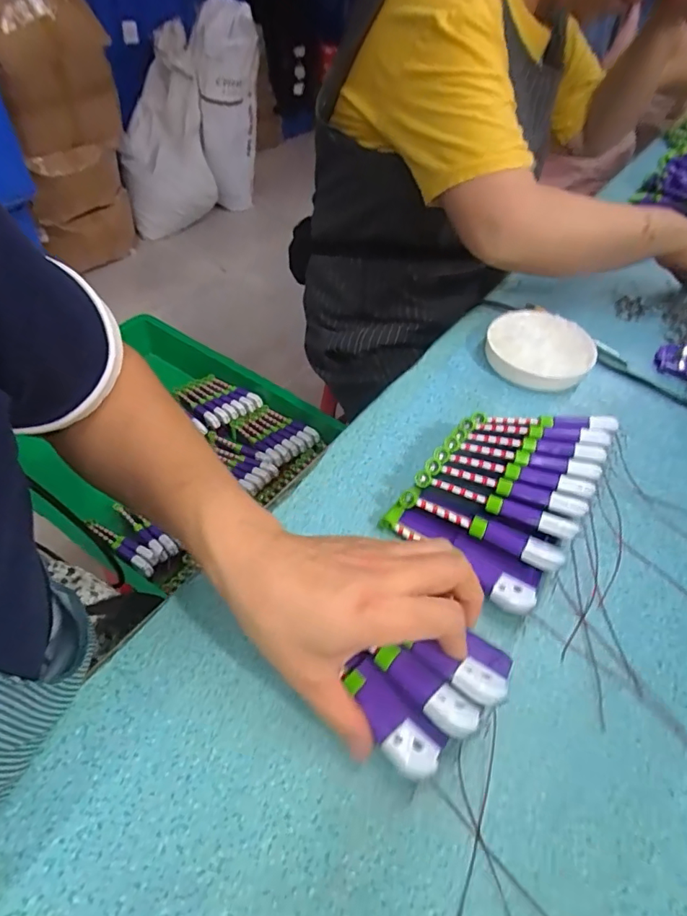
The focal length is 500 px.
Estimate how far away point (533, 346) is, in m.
0.51
